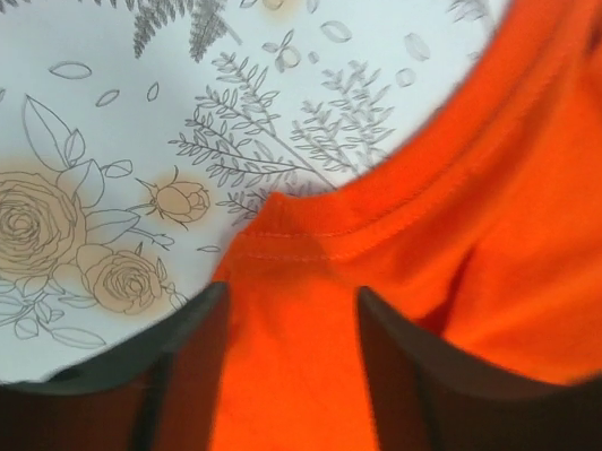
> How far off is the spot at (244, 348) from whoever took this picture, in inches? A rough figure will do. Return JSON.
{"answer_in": 7}
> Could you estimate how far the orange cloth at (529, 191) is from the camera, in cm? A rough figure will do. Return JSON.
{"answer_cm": 19}
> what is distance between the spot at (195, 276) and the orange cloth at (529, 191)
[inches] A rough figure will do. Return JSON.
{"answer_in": 6}
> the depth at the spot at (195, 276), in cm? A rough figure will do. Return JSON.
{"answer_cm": 18}
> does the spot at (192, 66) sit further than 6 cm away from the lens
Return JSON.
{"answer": true}
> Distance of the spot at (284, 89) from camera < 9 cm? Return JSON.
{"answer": false}
